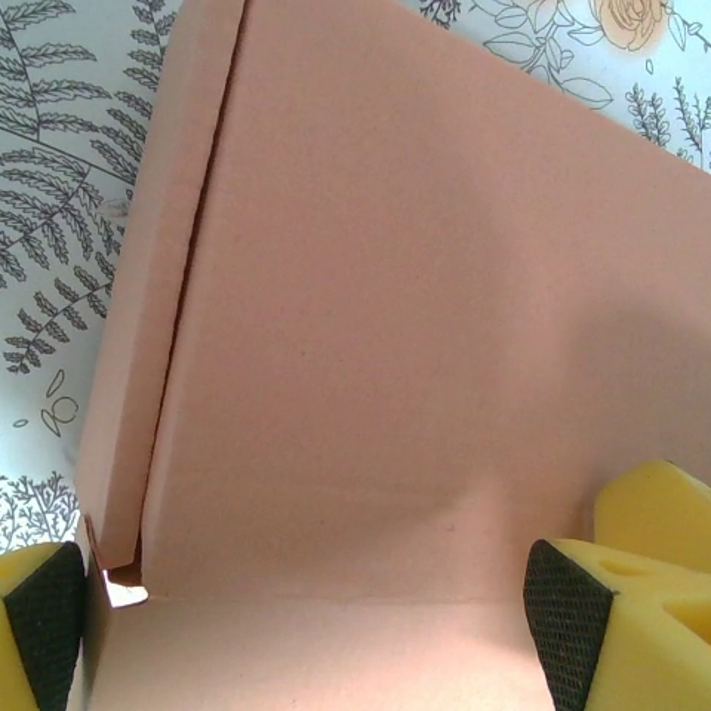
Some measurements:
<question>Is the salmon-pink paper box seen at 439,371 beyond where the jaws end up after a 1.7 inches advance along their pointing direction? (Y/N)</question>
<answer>N.</answer>
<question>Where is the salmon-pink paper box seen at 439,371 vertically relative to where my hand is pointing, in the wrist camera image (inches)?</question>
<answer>0.9 inches up.</answer>
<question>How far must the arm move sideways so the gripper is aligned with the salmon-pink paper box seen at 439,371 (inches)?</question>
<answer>1.0 inches right.</answer>
